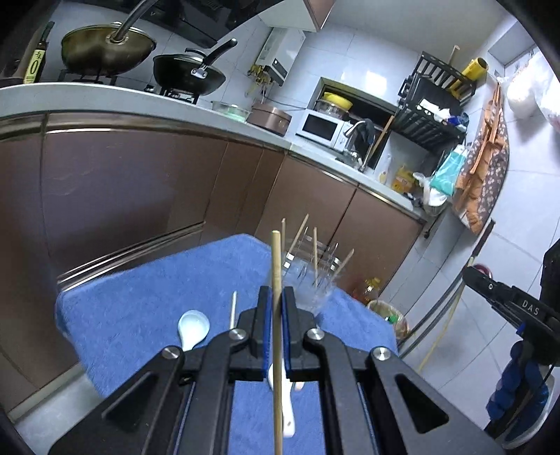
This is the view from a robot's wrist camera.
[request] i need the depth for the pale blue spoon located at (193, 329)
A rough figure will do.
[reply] roughly 0.31 meters
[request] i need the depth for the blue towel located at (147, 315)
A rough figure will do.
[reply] roughly 0.30 meters
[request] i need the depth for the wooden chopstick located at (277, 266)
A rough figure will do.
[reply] roughly 0.13 meters
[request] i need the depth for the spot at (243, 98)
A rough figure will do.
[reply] roughly 1.38 meters
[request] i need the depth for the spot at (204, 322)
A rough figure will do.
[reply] roughly 0.33 meters
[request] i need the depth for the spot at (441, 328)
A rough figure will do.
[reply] roughly 0.63 meters
